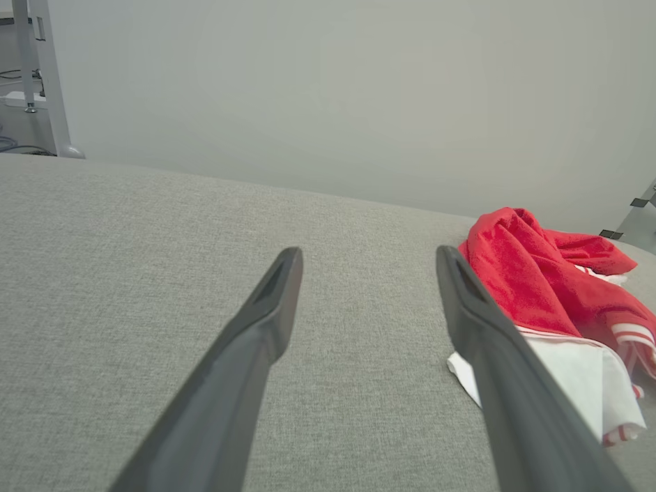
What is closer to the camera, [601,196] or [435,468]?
[435,468]

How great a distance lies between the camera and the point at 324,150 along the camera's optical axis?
64.4cm

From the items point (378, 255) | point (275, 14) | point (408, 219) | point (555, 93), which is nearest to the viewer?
point (378, 255)

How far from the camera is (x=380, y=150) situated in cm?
64.3

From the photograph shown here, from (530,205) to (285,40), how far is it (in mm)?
592

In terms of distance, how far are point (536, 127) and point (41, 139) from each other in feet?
4.73

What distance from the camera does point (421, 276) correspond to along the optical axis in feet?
1.05

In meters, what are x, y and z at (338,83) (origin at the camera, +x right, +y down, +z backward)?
(0.018, -0.278, -0.571)

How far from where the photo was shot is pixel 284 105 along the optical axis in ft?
1.95

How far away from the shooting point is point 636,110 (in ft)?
1.91

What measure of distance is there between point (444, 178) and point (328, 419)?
0.58m

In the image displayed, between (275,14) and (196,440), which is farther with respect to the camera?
(275,14)

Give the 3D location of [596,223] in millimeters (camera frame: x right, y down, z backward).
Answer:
(630, -53, -741)

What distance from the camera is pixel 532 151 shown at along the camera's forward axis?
638 millimetres

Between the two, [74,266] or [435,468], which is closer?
[435,468]

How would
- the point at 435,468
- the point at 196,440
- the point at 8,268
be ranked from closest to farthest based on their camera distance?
the point at 196,440 < the point at 435,468 < the point at 8,268

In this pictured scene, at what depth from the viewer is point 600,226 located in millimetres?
745

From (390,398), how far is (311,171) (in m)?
0.52

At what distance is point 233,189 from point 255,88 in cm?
26.7

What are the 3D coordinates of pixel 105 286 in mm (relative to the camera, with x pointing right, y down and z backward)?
(-152, 28, -244)

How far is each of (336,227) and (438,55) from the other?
38.8 centimetres

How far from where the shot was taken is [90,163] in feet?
1.31

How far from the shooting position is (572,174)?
0.67 m
